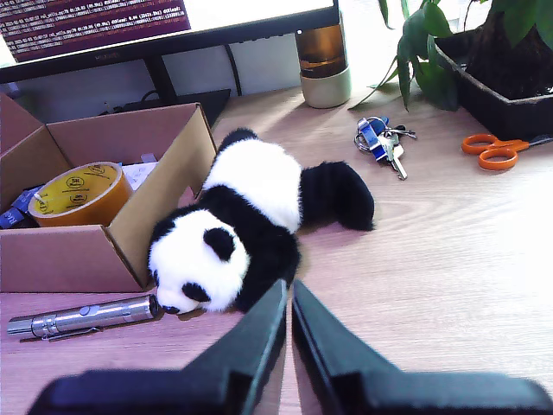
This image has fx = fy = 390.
Q: With the tape at (80, 194) as zero, what's the depth of point (14, 126)?
A: about 80mm
Q: Depth of the panda at (247, 229) from the viewer?
A: about 279mm
Q: Do you think point (250, 111) or the box at (160, 202) is closer to the camera?
A: the box at (160, 202)
Q: I need to know if point (299, 153) is closer than 730mm to the camera.
A: yes
Q: What's the depth of point (153, 38) in this frame?
A: about 452mm
